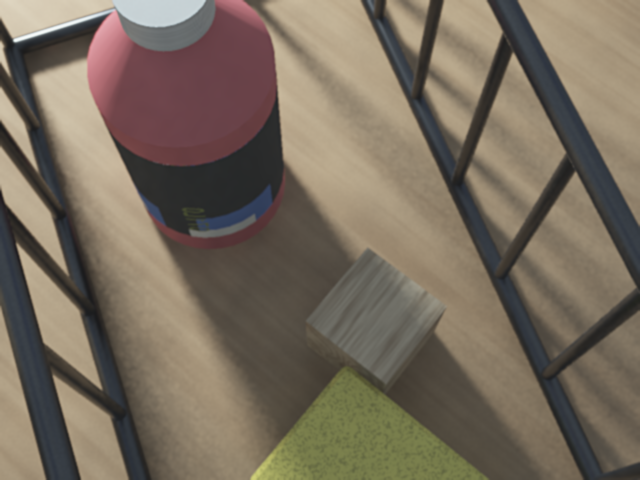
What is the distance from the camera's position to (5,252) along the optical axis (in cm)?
24.4

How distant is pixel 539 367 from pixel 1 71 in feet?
0.81

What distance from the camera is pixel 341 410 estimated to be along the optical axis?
33.0 cm

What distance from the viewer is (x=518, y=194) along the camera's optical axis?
1.296 feet

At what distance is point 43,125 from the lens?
1.306 feet

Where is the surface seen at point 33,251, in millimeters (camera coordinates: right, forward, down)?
(-94, 291, 4)

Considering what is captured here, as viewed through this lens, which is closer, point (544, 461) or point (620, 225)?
point (620, 225)

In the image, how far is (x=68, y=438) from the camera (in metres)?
0.23

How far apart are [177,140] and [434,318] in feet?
0.39

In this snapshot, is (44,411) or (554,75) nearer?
(44,411)

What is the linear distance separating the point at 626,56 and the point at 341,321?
0.657 ft

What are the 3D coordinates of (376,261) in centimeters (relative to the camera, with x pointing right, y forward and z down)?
(2.2, 34.3, 0.8)

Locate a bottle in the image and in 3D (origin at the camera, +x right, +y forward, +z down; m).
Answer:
[193,114], at (-0.041, 0.286, -0.041)

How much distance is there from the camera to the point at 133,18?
25.8 cm

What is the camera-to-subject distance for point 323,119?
1.338ft

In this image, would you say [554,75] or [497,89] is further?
[497,89]

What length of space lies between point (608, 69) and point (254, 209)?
0.607 feet

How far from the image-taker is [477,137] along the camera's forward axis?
0.34 m
